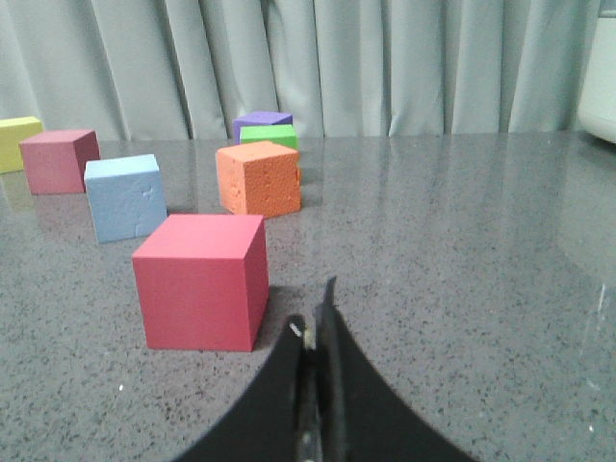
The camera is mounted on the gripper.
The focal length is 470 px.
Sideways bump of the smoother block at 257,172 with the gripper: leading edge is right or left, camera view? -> left
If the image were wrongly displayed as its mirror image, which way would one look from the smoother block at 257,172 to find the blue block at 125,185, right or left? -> right
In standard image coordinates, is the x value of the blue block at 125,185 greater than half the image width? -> no
